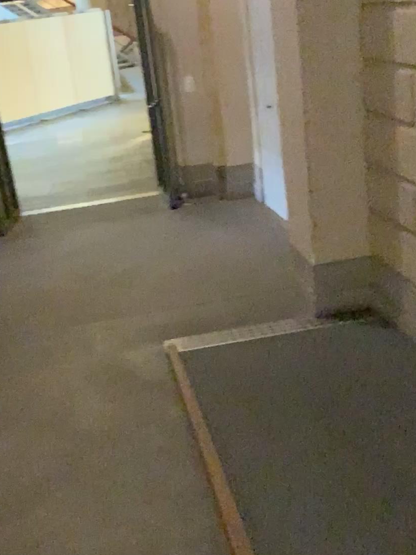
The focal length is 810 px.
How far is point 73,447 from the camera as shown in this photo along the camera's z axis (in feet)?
12.5

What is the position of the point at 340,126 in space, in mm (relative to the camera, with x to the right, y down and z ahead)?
(749, -848, 4607)

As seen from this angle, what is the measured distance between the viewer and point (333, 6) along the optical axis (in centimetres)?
439

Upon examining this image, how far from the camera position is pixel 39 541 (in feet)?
10.3

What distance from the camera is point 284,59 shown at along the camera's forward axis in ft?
15.2

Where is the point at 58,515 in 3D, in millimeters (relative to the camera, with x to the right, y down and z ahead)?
(-612, 974, 3287)

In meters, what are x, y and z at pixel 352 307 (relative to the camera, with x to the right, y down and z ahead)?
(0.88, 0.19, 4.95)

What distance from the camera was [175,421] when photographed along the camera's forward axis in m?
3.95

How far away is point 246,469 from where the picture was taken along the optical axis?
3139 mm

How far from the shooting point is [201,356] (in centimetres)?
443

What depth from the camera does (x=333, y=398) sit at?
3.73 meters

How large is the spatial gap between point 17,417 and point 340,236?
7.07 feet

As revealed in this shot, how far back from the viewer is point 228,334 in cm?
478
